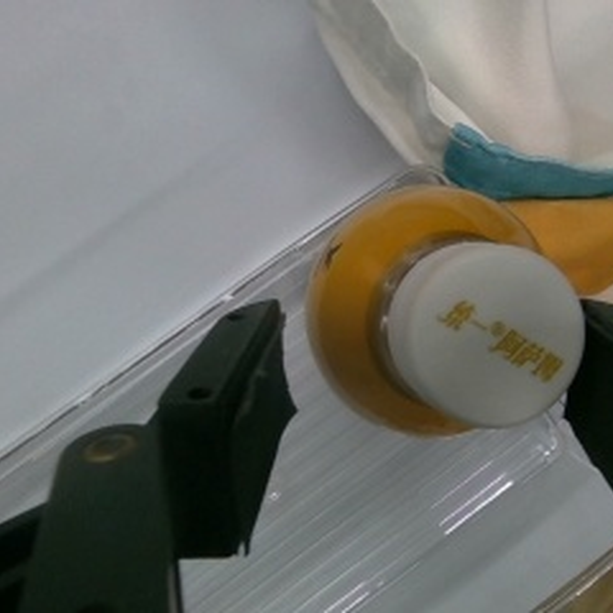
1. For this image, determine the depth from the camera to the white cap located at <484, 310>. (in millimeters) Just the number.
73
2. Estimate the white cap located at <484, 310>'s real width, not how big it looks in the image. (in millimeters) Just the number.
27
